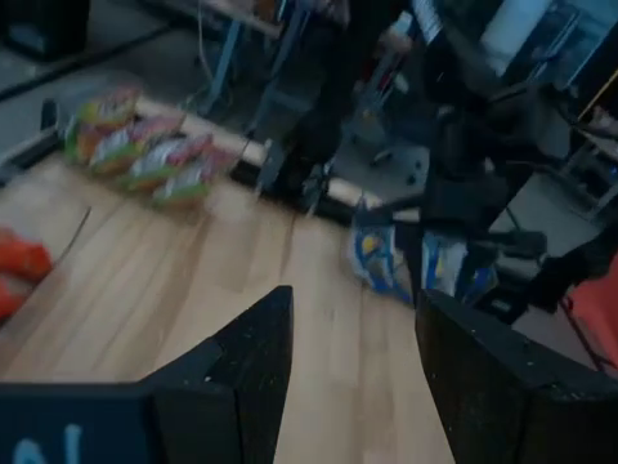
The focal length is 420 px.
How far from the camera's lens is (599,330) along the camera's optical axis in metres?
2.781

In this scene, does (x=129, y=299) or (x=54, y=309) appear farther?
(x=129, y=299)

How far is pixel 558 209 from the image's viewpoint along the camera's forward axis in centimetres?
454.7

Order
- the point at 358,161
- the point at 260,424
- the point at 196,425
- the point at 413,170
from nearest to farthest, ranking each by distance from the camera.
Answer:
the point at 196,425 < the point at 260,424 < the point at 358,161 < the point at 413,170

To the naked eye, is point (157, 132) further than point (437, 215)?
Yes

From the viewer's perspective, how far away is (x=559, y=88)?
379 millimetres

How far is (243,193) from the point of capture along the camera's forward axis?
0.775m

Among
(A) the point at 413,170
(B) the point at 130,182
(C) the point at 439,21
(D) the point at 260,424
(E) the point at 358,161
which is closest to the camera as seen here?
(D) the point at 260,424

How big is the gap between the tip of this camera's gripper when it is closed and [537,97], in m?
0.353

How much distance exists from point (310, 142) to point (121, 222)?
0.330 metres

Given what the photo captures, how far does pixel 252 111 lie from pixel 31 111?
148.8cm

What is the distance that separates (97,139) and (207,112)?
7.985 feet

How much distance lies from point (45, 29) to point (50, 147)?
2490mm

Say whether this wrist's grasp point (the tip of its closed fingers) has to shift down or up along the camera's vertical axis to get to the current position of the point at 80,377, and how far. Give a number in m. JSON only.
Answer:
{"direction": "down", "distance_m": 0.121}

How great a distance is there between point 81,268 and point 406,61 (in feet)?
10.619

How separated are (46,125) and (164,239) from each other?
300 mm

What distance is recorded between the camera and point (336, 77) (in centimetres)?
66.0

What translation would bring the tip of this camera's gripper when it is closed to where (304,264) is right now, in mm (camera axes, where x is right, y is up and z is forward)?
(-21, -34, 577)

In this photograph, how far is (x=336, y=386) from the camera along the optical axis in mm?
522

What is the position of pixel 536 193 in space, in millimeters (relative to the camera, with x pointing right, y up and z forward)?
(2629, 440, 4716)

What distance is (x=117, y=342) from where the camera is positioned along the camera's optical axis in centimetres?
45.2

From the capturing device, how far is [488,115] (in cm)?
39.6

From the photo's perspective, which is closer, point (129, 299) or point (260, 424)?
point (260, 424)

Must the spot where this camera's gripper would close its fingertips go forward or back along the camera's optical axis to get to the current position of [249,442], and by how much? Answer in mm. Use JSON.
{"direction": "back", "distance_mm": 44}

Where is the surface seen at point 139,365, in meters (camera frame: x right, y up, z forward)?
(-0.178, -0.141, 0.443)

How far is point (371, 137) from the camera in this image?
3600 millimetres

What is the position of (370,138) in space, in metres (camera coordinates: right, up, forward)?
(0.532, 0.809, 3.608)
